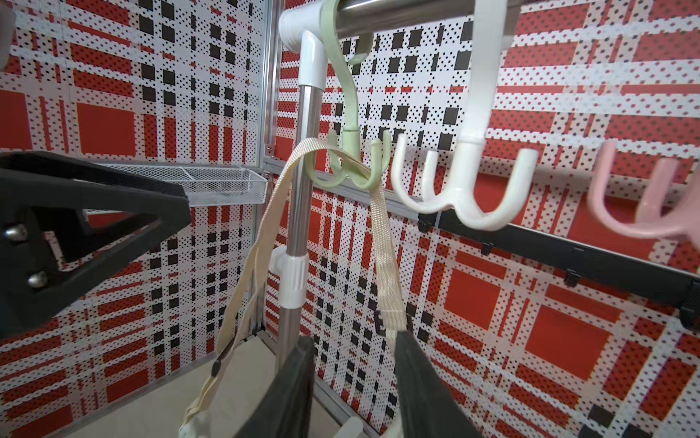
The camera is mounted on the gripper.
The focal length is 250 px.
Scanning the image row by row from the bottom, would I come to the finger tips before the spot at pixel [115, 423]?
no
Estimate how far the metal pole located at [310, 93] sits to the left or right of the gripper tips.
left: 3.8cm
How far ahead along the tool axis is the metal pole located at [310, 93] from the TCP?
approx. 16.5cm
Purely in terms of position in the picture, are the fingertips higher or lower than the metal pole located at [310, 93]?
lower
